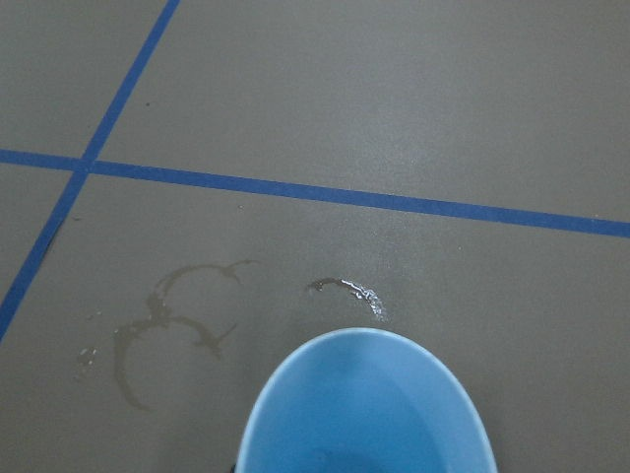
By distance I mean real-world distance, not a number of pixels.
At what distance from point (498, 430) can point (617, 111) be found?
0.746 ft

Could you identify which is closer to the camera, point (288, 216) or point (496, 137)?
point (288, 216)

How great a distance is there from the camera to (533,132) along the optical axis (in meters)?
0.29

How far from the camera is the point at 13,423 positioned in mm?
207

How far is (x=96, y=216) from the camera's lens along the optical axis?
26.3 cm

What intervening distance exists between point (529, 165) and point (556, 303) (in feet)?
0.29

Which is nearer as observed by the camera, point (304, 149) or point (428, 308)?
point (428, 308)

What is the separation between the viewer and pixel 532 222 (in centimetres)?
25.7

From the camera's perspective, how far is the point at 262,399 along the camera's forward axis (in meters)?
0.13

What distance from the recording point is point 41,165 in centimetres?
28.2

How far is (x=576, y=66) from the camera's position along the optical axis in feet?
1.05

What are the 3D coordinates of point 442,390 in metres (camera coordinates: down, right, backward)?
(0.047, 0.039, -0.138)

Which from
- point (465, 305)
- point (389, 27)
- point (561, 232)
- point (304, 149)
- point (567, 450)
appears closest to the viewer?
point (567, 450)

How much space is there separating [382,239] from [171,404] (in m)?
0.14

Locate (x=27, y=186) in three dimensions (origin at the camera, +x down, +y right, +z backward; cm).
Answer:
(-2.9, -17.4, -27.4)

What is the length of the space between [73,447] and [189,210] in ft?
0.43

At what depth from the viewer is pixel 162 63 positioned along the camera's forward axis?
32.8cm

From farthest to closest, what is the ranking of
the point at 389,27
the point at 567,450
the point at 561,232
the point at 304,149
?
the point at 389,27 > the point at 304,149 > the point at 561,232 > the point at 567,450

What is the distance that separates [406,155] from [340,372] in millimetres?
171

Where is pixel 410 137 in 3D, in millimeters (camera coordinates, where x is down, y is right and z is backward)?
(-62, 61, -290)

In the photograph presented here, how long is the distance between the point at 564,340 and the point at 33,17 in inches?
17.06

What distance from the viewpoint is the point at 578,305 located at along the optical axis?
0.23m

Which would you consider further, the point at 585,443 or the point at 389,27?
the point at 389,27
